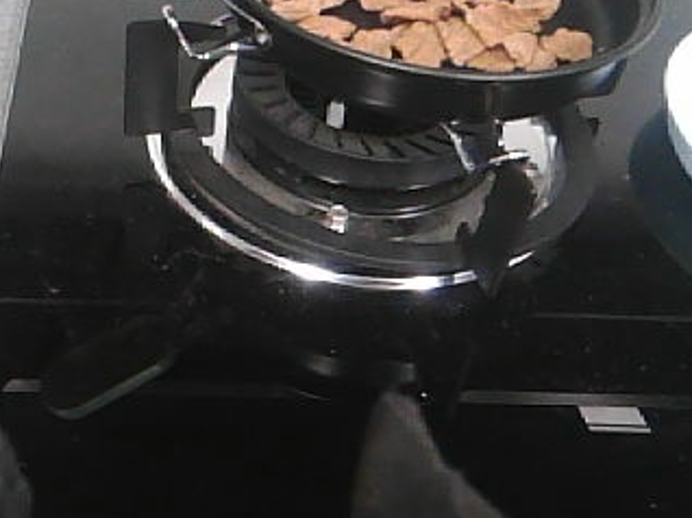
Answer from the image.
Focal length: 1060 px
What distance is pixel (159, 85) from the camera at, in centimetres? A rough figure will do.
40 centimetres.

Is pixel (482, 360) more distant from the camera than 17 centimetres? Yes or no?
Yes.

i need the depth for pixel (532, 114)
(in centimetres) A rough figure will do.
37 centimetres.

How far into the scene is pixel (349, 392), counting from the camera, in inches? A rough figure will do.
14 inches.

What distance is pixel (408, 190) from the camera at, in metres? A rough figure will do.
0.41 metres.

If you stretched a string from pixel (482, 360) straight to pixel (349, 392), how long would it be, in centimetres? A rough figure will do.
5 centimetres.

